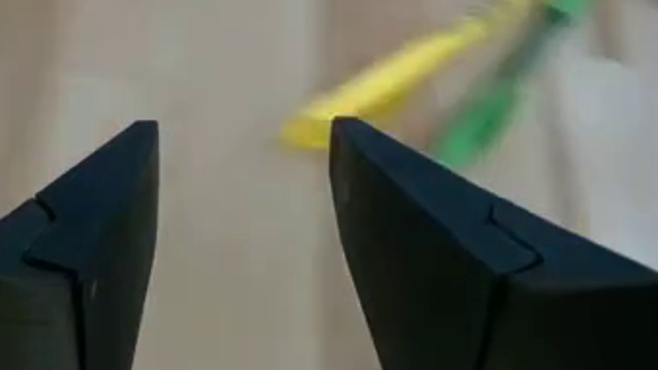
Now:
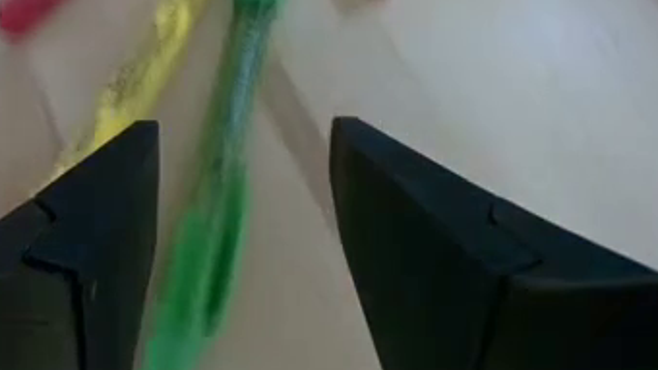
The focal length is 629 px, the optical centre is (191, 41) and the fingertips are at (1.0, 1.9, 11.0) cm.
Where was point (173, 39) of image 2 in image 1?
[509, 7]
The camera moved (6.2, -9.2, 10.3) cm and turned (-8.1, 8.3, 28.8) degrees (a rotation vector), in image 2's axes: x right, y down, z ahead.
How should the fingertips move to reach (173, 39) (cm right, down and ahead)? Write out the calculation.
Match in image 1: (509, 7)
Lens distortion: small
Without the rotation = (509, 7) rotated by (8.1, -8.3, -28.8) degrees = (339, -201)
Shift in y = -201 - 39 = -240 px
Pixels from centre = -201 - 41 = -242 px
Depth = (focal length * move down - pixels from centre * move ahead) / shift = (629 * (-9.2) - (-242) * 10.3) / (-240) = (-5786.8 - (-2492.6)) / (-240) = -3294.2 / (-240) = 13.7 cm
Right of the camera = (x - centre x) * depth / focal length = (173 - 191) * 13.7 / 629 = -0.4 cm
Down from the camera = (y - centre y) * depth / focal length = (39 - 41) * 13.7 / 629 = 0.0 cm
Offset = (right, down, depth) - fingertips = (-0.4, 0.0, 13.7) - (1.0, 1.9, 11.0) = (-1.4, -1.9, 2.7) cm
If I closed now, would that point be between the fingertips? no
